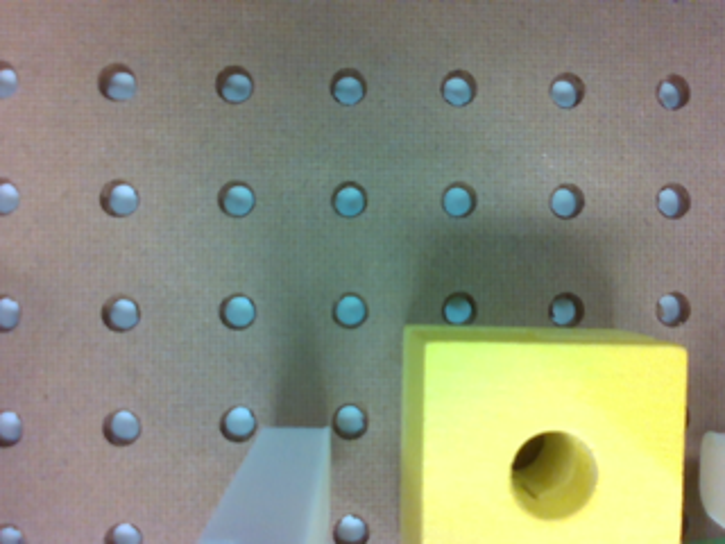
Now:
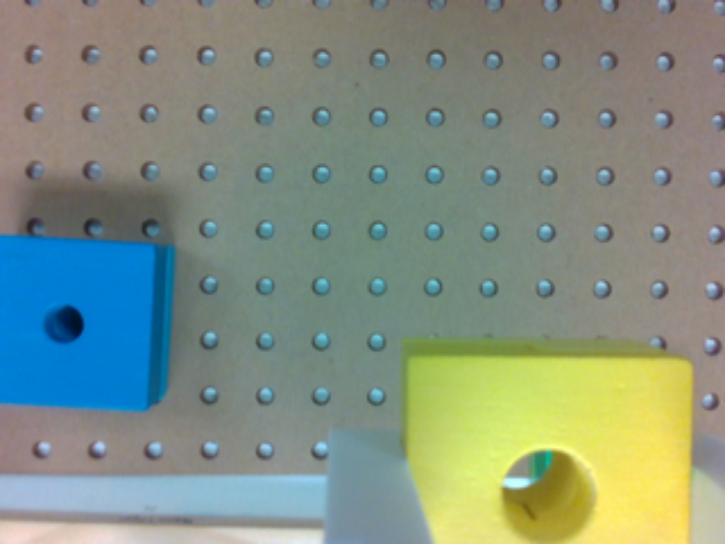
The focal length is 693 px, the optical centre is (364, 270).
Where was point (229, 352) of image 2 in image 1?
[47, 452]
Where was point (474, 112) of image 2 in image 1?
out of view
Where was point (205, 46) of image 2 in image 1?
out of view
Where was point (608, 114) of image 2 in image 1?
out of view
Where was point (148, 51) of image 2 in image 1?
out of view
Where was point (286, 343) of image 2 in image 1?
[166, 430]
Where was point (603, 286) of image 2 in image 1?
out of view
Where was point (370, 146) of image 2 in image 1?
[332, 32]
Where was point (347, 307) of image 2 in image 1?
[291, 353]
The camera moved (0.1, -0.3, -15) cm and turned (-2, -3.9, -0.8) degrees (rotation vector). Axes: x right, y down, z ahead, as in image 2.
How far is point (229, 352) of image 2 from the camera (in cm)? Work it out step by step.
Match in image 1: (47, 452)
Lens distortion: small
Without the rotation = (47, 452) rotated by (2, 3.9, 0.8) degrees = (103, 418)
Disparity in x = 103 - 229 = -126 px
Pixels from centre = 103 - 364 = -261 px
Depth = (focal length * move right - pixels from centre * move ahead) / disparity = (693 * 0.1 - (-261) * (-15)) / (-126) = (69.3 - 3915) / (-126) = -3845.7 / (-126) = 30.5 cm
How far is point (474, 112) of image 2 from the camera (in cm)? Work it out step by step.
Match in image 1: out of view, so can't triangulate
Estimated depth ~ 30.0 cm
